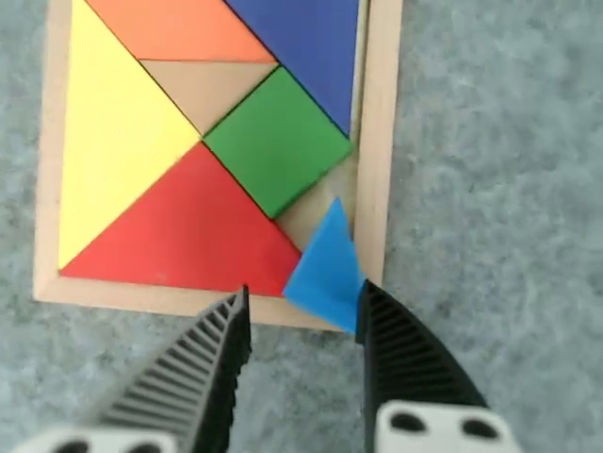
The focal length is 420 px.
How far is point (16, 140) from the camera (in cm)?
16.4
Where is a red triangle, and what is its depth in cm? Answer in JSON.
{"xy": [189, 231], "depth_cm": 16.0}
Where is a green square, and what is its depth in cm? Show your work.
Position in the image: (278, 142)
Endpoints: (237, 179), (317, 106)
Apparent size = √((317 - 237)² + (179 - 106)²) = 108 px
Actual size ≈ 3.8 cm
Depth = focal length × actual size / apparent size = 420 × 3.8 / 108 = 14.8 cm
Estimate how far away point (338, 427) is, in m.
0.153
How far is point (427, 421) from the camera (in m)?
0.072
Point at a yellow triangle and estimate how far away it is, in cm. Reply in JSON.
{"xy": [114, 152], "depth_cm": 16.2}
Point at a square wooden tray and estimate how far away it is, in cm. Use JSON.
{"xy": [376, 142], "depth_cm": 14.5}
